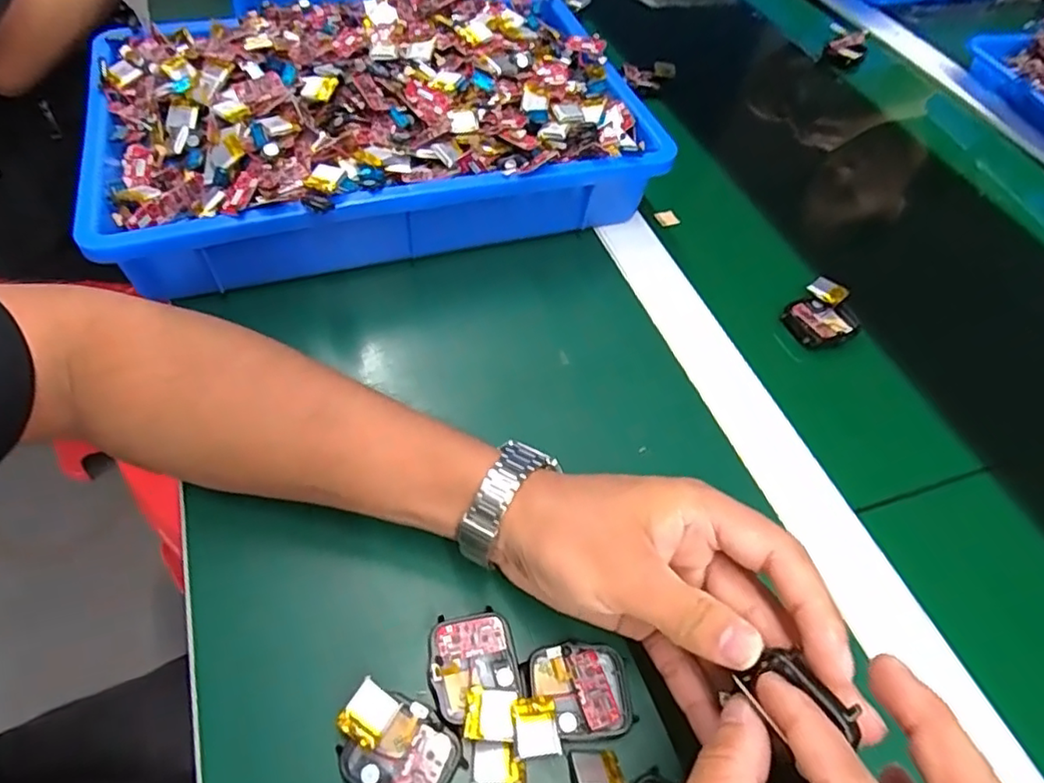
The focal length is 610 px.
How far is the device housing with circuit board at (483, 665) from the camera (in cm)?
27.3
